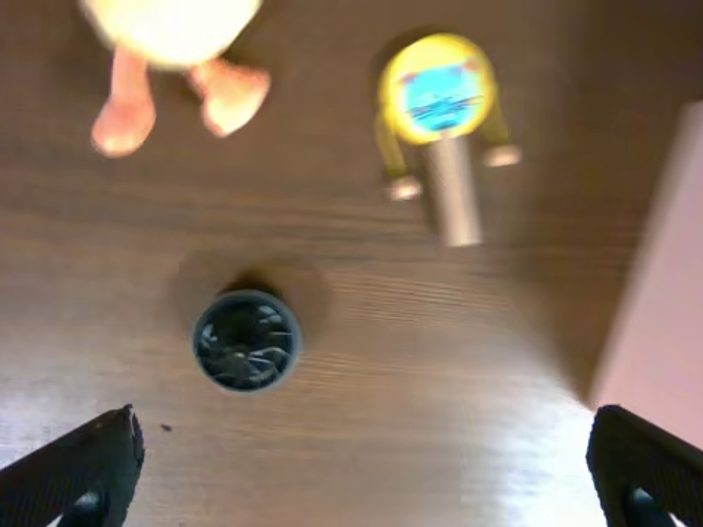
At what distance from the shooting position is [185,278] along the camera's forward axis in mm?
251

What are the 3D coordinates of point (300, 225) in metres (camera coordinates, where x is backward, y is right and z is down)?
(-0.250, -0.027, -0.020)

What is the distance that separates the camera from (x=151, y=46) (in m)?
0.20

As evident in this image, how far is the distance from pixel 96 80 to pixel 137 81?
0.05 metres

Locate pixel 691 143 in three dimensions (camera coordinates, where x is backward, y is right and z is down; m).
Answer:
(-0.254, 0.188, -0.066)

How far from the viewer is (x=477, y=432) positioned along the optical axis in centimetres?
27.5

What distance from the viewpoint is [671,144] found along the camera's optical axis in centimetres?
25.3

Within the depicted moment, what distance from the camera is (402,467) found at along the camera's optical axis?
27.6 cm

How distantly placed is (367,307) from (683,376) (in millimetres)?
156

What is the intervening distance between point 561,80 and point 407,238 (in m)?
0.12

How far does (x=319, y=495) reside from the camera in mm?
276

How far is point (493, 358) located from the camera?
0.880 ft

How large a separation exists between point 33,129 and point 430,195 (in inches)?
7.86

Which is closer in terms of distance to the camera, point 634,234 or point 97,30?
point 97,30

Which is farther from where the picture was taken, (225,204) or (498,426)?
(498,426)

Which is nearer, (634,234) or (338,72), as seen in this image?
(338,72)

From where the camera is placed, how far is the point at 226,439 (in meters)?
0.27

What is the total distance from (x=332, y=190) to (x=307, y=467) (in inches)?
6.19

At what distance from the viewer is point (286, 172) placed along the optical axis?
246 millimetres

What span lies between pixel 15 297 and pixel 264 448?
0.15m

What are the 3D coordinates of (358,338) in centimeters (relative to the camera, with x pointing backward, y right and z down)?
(-26.2, 0.4, 4.1)
